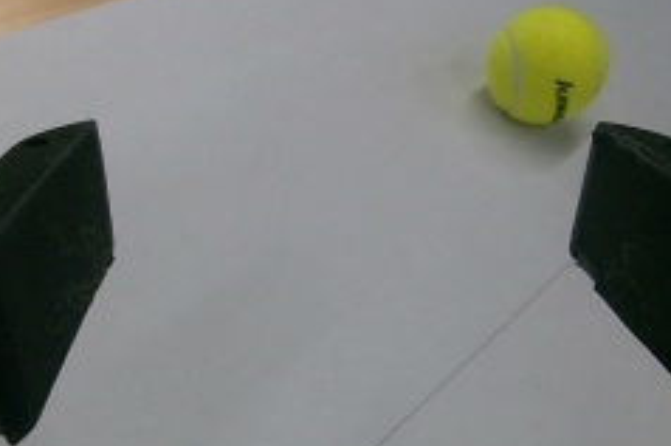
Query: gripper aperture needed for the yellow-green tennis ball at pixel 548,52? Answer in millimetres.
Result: 64
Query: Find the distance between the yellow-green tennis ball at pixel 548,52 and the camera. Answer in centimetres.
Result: 32.6
